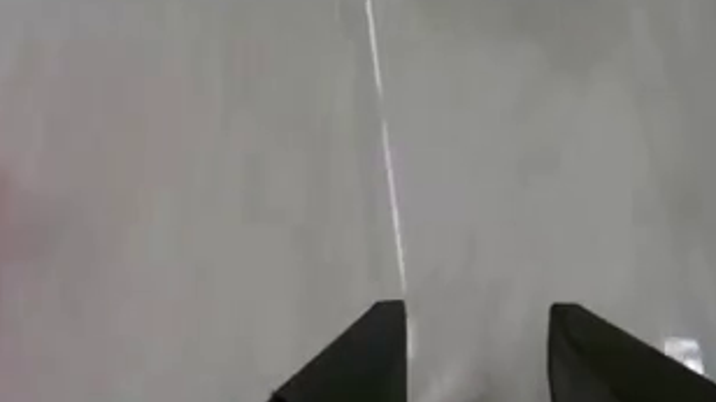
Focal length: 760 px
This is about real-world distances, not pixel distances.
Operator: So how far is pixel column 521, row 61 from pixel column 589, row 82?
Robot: 0.6 inches
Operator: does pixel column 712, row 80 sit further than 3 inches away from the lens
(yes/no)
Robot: Yes
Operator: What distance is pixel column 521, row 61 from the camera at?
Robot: 6.0 inches
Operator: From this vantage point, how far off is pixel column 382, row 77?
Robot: 6.3 inches
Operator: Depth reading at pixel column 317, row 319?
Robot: 5.7 inches
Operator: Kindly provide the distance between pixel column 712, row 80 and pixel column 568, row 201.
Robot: 1.4 inches
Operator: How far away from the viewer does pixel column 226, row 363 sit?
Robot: 5.8 inches
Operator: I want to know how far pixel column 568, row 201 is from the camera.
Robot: 5.5 inches
